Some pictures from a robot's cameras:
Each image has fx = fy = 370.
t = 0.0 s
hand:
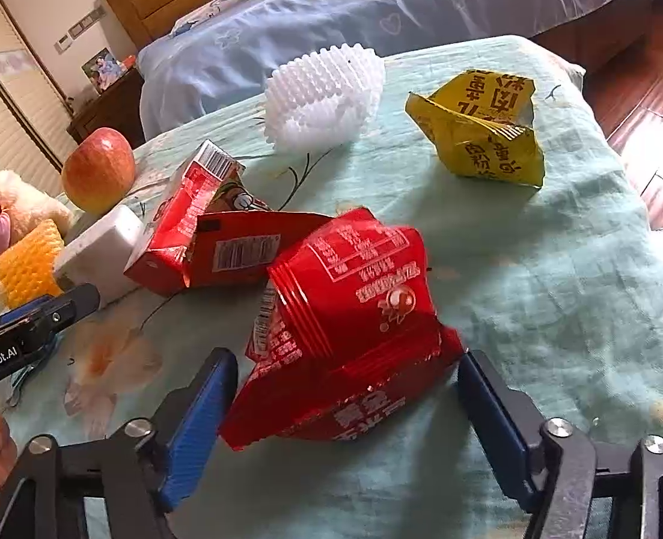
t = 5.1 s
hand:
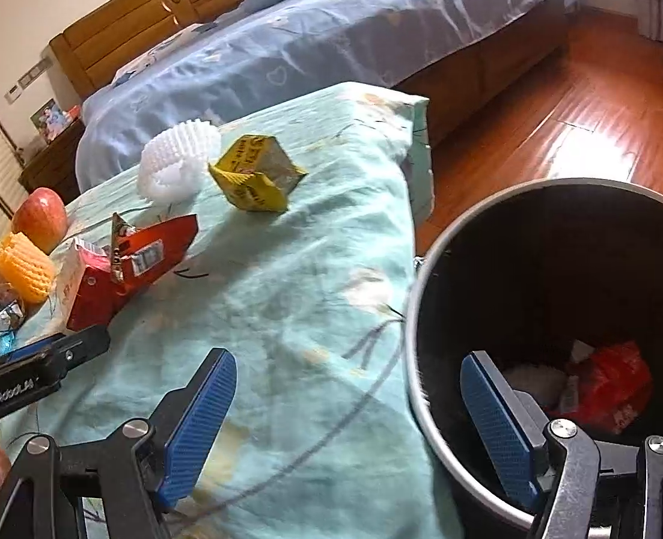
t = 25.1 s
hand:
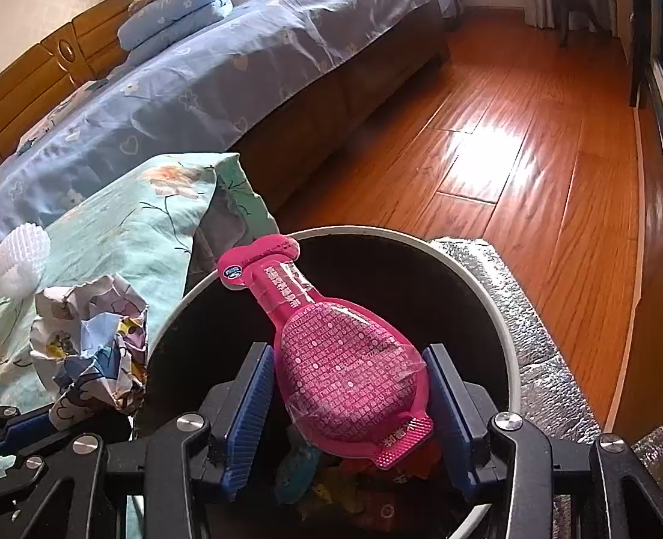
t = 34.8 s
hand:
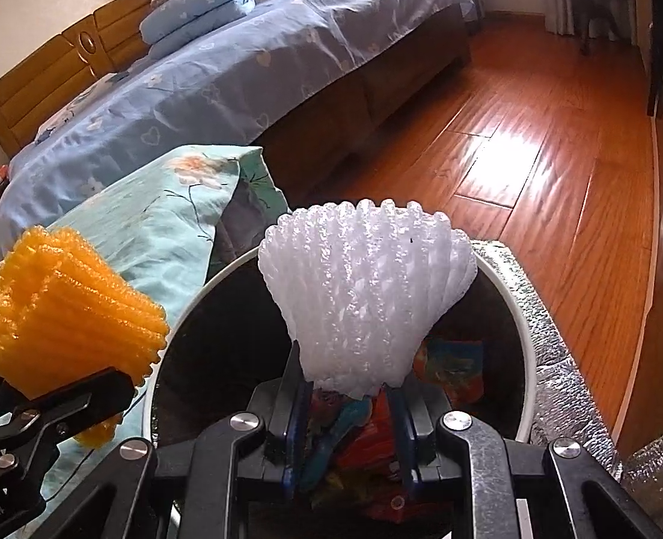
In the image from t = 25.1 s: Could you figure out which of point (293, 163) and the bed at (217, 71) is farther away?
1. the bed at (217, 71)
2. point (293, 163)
2
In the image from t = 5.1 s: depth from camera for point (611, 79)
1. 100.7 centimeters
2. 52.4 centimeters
1
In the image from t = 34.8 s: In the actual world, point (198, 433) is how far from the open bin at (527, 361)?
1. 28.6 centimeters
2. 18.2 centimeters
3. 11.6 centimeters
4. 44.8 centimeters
2
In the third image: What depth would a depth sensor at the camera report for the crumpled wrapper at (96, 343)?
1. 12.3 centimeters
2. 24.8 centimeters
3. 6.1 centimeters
1
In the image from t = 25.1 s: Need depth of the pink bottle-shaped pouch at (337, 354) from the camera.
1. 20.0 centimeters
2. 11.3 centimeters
2
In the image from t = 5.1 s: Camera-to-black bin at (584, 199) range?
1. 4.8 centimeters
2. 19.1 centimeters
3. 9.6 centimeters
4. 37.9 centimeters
2
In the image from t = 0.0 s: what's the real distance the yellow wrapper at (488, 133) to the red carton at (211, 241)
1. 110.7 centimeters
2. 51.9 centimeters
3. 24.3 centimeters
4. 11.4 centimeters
4
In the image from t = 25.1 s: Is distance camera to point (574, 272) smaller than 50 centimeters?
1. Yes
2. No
2
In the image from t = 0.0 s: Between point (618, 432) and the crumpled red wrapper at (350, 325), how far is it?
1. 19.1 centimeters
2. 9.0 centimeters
2
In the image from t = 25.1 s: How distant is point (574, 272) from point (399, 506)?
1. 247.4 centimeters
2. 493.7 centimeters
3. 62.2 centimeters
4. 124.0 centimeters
3
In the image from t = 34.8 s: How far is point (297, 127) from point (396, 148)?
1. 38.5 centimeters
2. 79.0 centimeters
1
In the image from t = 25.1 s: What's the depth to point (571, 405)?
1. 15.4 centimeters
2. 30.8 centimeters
2
